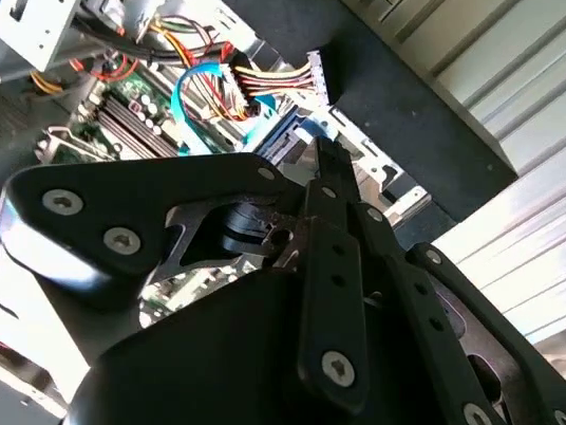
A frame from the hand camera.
- Give the depth of the surface at (561,187) relative to the camera.
- 35.7 cm, roughly.
- Give the depth of the surface at (427,124) relative to the camera.
- 18.6 cm, roughly.
- Give the depth of the surface at (70,185) relative to the camera.
- 8.0 cm, roughly.
- Give the depth of the surface at (308,242) relative to the camera.
- 9.0 cm, roughly.
- Give the depth of the surface at (500,324) relative to the camera.
- 10.4 cm, roughly.
- Give the depth of the surface at (415,319) relative to the camera.
- 8.5 cm, roughly.
- Let me know the depth of the surface at (501,168).
- The depth is 18.8 cm.
- What's the spatial distance between the surface at (415,319) and the surface at (70,185)?
- Close to 7.3 cm.
